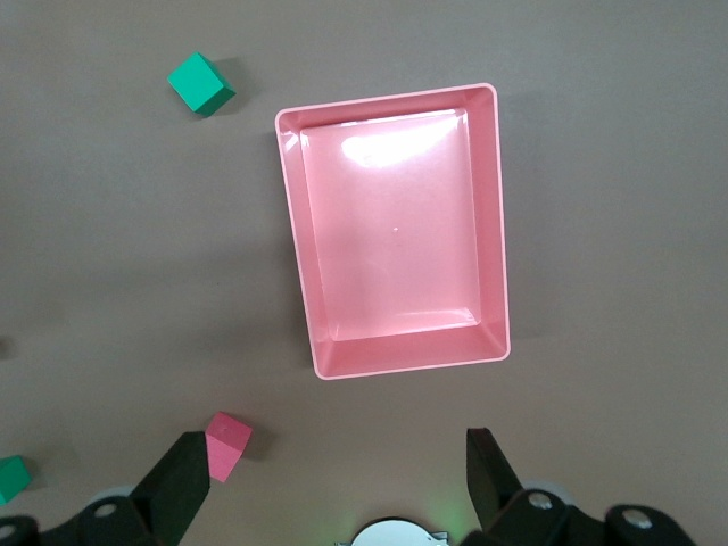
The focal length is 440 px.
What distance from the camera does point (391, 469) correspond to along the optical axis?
69.2 cm

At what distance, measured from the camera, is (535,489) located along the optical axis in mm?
109

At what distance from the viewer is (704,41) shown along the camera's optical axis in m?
0.540

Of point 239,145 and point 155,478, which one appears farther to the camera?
point 239,145

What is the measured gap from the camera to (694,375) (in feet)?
2.126

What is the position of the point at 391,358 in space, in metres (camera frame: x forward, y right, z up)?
(0.574, 0.033, -0.109)

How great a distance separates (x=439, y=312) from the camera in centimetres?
62.9

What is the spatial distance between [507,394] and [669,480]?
30.8 cm

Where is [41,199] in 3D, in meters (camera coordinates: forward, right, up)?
(0.595, -0.444, 0.103)

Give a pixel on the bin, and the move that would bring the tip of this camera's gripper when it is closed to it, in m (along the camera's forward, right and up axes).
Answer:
(489,216), offset (0.368, 0.159, 0.130)

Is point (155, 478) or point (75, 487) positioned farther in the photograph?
point (75, 487)

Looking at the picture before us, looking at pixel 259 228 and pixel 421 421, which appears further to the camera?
pixel 421 421

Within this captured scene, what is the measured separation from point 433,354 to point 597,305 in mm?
255

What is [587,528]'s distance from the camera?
10.1 cm

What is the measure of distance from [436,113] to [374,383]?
38.9cm

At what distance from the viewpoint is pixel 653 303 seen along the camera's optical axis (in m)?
0.622

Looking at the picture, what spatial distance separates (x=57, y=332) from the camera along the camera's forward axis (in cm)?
64.2

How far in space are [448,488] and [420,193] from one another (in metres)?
0.467
